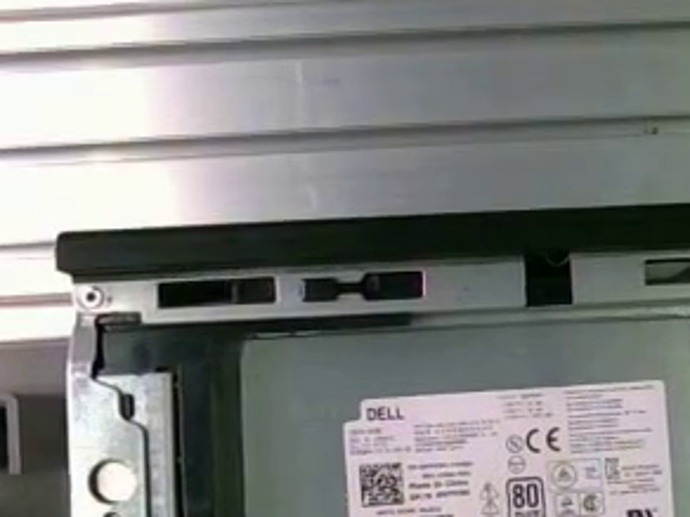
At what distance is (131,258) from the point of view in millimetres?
218

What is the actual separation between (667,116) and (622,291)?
199mm

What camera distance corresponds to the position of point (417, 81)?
1.299ft

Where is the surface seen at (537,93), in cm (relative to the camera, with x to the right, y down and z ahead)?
(8.0, -6.8, 39.1)

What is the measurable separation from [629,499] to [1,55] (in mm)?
321

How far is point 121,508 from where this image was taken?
208 mm

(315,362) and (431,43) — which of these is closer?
(315,362)

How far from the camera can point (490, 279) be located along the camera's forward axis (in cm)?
21.3

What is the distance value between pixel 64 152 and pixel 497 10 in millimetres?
187

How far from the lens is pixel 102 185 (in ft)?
1.32

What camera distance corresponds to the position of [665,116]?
384mm

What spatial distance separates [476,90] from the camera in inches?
15.47

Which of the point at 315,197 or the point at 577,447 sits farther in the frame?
the point at 315,197

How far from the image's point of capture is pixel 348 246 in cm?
21.6

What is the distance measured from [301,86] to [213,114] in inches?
1.48

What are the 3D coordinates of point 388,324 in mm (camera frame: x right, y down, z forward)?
(10, 16, 221)

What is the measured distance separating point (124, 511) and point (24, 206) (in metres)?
0.23

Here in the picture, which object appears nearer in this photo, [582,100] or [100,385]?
[100,385]

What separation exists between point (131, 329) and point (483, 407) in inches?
3.26

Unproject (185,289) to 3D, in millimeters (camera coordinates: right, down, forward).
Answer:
(-36, 7, 219)

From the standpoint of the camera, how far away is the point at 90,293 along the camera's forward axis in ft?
0.72
